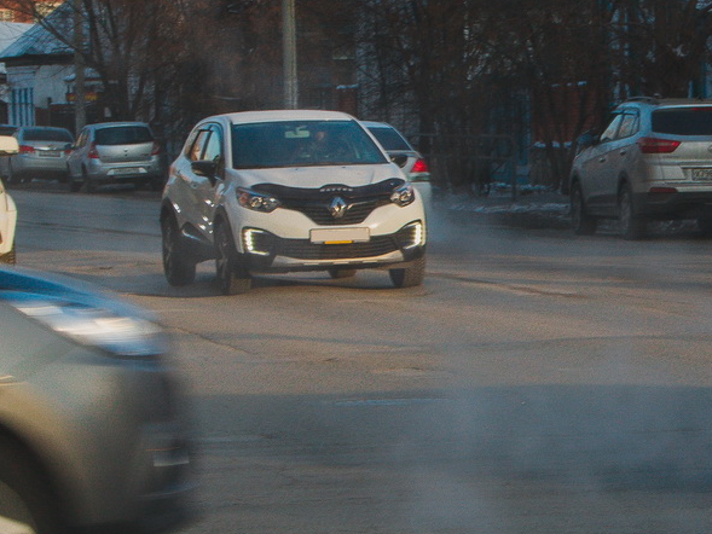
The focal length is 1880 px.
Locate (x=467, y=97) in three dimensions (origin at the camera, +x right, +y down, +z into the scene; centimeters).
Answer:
(216, -330, 3642)

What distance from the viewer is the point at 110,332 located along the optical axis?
533 centimetres

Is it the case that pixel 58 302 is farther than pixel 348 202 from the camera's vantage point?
No

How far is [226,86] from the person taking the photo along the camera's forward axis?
155 feet

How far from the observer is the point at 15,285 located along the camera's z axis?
5254 millimetres

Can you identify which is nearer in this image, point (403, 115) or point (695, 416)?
point (695, 416)

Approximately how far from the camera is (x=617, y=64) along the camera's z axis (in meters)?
30.4

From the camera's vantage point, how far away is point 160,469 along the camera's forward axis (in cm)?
538

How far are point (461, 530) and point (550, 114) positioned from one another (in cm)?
2836

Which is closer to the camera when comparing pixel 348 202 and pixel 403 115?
pixel 348 202

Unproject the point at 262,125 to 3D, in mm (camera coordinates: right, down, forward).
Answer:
(-853, -1305, 17311)

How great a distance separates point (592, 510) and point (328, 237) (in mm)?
8806

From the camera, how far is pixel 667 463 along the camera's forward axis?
8.51 meters

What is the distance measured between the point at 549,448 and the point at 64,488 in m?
4.19

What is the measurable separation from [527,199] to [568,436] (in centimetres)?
2551

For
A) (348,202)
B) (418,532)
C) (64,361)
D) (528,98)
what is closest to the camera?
(64,361)

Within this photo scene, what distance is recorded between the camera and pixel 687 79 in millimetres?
29590

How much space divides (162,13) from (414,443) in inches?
1579

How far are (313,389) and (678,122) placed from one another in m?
12.8

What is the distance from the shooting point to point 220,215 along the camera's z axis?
54.5 feet

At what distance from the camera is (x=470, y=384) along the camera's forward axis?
11.2m

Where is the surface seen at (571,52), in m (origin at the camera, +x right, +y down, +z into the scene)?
(3.55, -3.54, 30.91)

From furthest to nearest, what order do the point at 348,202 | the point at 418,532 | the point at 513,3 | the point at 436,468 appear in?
the point at 513,3 > the point at 348,202 > the point at 436,468 > the point at 418,532
